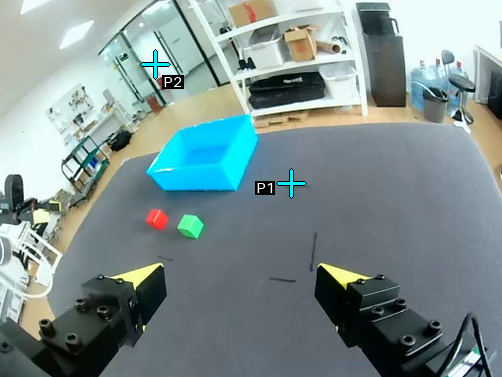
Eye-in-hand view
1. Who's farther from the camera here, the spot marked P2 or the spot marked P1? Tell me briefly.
Looks like the spot marked P2.
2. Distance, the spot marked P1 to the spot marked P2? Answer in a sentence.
The distance is about 4.582 m.
